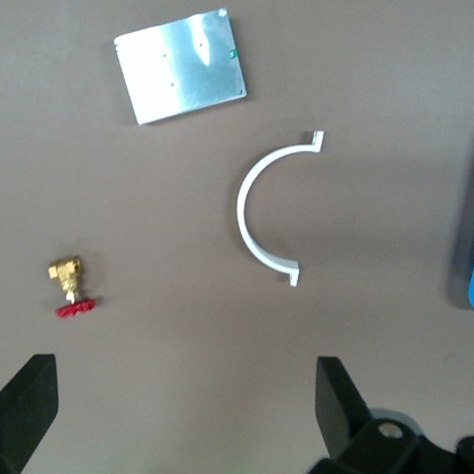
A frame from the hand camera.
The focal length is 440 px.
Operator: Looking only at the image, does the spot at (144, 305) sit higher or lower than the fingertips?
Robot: higher
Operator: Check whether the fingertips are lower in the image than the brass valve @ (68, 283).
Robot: yes
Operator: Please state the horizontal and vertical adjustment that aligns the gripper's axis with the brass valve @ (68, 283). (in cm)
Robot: left: 17.9 cm; down: 6.4 cm
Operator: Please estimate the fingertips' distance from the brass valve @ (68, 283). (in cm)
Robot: 44.6 cm
